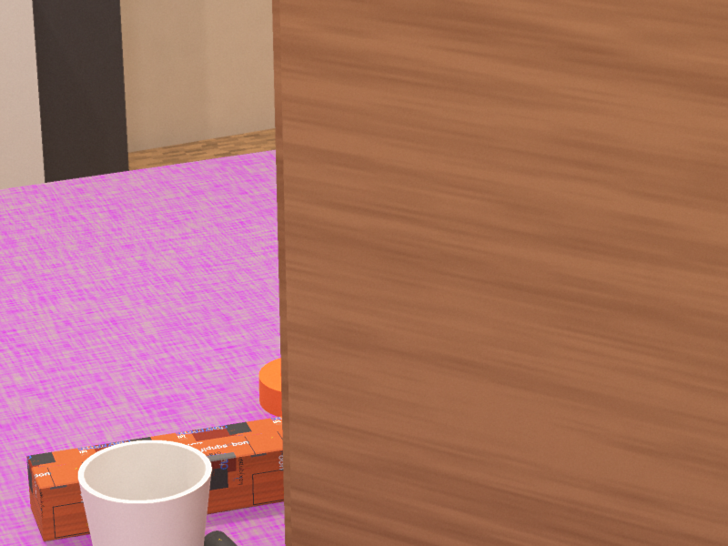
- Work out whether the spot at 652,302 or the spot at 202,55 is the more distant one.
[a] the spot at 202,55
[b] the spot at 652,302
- [a]
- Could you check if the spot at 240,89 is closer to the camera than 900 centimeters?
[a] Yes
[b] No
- [a]
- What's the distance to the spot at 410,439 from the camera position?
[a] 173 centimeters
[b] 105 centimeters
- [b]
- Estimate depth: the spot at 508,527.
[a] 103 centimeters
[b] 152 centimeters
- [a]
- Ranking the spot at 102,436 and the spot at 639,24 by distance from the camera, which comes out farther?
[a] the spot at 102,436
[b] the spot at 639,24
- [a]
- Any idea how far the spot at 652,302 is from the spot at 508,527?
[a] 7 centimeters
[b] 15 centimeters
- [b]
